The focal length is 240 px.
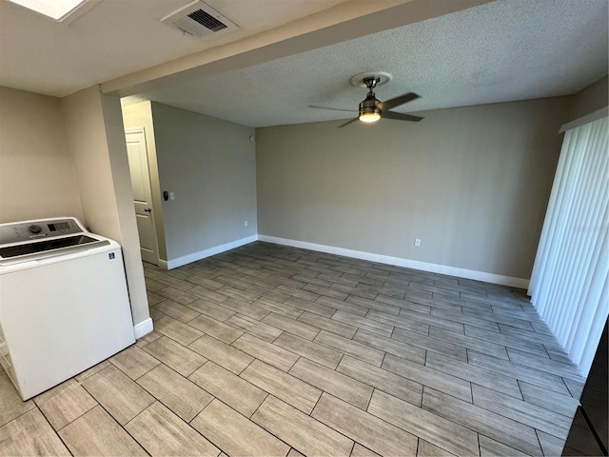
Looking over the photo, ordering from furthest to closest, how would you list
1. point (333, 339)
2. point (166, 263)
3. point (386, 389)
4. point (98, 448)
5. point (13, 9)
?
point (166, 263)
point (333, 339)
point (386, 389)
point (98, 448)
point (13, 9)

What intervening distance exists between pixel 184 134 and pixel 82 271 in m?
2.61

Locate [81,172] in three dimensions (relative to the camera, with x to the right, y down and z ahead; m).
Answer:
(-2.00, -0.50, 2.17)

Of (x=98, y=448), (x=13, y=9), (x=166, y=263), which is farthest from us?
(x=166, y=263)

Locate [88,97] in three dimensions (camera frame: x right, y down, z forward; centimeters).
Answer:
(-171, -104, 191)

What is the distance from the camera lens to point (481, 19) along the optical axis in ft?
4.79

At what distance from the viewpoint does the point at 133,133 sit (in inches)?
139

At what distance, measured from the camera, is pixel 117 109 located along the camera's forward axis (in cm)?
194

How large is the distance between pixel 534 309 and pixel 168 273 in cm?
483

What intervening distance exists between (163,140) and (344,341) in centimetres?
353

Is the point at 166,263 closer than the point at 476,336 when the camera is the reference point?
No

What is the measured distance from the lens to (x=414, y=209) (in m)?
3.88

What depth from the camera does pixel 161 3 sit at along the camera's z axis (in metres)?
0.99

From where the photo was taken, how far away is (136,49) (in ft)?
4.52

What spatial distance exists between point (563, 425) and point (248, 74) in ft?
11.7

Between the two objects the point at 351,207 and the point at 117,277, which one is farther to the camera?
the point at 351,207

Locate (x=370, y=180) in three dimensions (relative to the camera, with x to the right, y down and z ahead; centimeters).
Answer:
(113, -82, 414)

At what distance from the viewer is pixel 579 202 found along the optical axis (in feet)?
7.74

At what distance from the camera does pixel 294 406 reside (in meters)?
1.63

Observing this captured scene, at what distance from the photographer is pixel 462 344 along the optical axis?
2266 millimetres

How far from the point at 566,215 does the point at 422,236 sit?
5.27ft

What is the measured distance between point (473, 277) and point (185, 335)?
3905 mm
